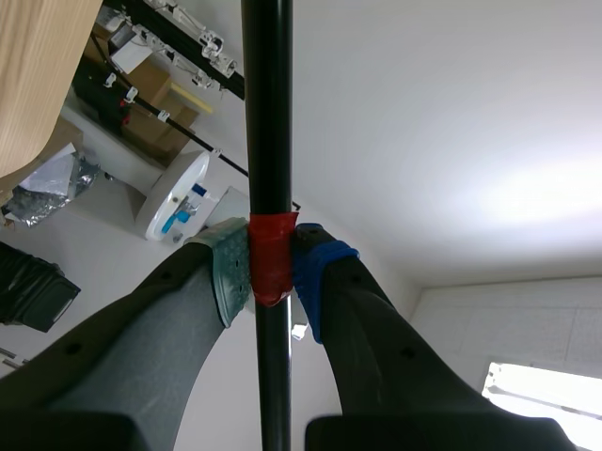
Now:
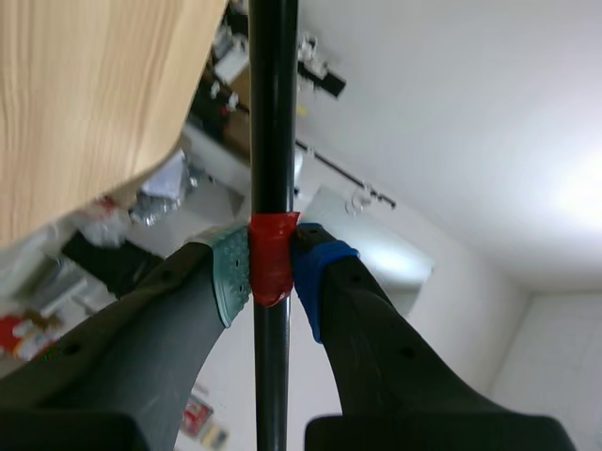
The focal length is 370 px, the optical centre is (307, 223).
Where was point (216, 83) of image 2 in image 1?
[113, 73]
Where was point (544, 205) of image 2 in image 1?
[431, 209]
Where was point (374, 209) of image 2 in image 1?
hidden
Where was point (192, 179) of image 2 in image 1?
[85, 176]
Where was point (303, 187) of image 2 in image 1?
[210, 188]
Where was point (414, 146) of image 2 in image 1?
[319, 151]
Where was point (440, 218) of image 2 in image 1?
[344, 220]
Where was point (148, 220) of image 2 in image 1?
[28, 220]
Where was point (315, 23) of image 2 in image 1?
[222, 23]
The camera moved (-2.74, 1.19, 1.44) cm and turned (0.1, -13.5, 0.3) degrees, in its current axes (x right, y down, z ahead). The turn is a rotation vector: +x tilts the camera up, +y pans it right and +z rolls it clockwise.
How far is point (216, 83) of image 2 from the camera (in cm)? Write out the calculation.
In image 1: (113, 73)
Lens distortion: small
Without the rotation = (113, 73) rotated by (-0.1, 13.5, -0.3) degrees = (213, 87)
Disparity in y = 87 - 83 = 4 px, too small to triangulate
Depth by eye ≈ 164.7 cm
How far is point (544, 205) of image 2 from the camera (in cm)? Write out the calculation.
In image 1: (431, 209)
Lens distortion: small
Without the rotation = (431, 209) rotated by (-0.1, 13.5, -0.3) degrees = (538, 207)
Disparity in x = 538 - 544 = -6 px, too small to triangulate
Depth by eye ≈ 181.4 cm
